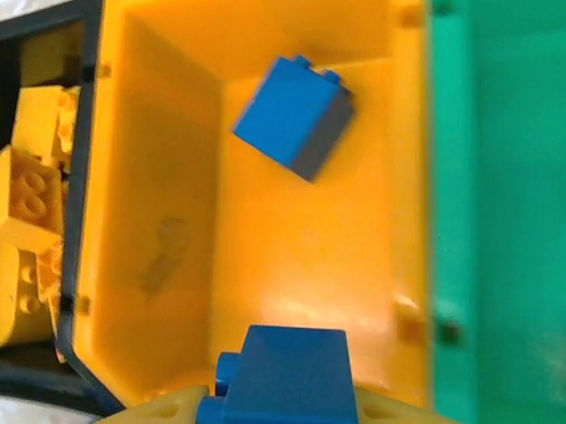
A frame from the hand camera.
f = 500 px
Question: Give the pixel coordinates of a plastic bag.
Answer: can't see any plastic bag

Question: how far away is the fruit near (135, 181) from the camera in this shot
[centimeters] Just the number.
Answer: no fruit in this image

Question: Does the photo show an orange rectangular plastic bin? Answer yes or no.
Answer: yes

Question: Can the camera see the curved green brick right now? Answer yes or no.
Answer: no

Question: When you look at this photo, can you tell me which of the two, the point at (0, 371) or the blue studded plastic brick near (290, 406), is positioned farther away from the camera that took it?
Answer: point at (0, 371)

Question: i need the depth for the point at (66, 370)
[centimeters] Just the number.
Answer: 22.7

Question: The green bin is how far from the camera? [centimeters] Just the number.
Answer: 19.7

